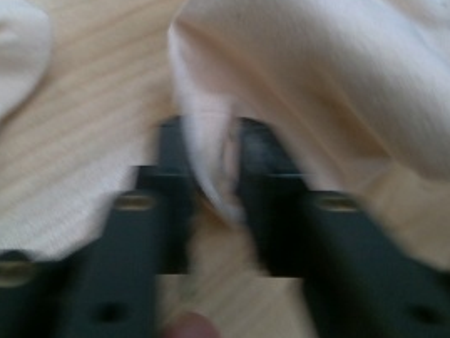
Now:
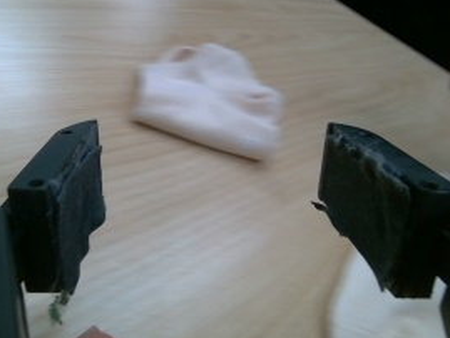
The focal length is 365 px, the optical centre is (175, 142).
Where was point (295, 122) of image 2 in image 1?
[106, 67]
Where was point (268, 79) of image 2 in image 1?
out of view
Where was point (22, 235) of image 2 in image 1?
on the gripper
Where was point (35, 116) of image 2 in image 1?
out of view
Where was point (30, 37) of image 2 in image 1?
out of view
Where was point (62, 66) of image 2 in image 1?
out of view
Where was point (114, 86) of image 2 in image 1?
out of view
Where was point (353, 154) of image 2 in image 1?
on the gripper
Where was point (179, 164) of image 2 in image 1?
out of view
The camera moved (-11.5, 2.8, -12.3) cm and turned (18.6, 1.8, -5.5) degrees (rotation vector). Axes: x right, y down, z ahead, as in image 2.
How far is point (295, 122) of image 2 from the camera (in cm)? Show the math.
Same point in image 1: (106, 67)
Lens distortion: small
Without the rotation = (106, 67) rotated by (-18.6, -1.8, 5.5) degrees = (97, 180)
Parallax in x = 97 - 295 = -198 px
Pixels from centre = 97 - 175 = -78 px
Depth = (focal length * move right - pixels from centre * move ahead) / parallax = (365 * (-11.5) - (-78) * (-12.3)) / (-198) = (-4197.5 - 959.4) / (-198) = -5156.9 / (-198) = 26.0 cm
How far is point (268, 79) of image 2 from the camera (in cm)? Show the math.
Same point in image 1: out of view, so can't triangulate
Depth ~ 29.9 cm
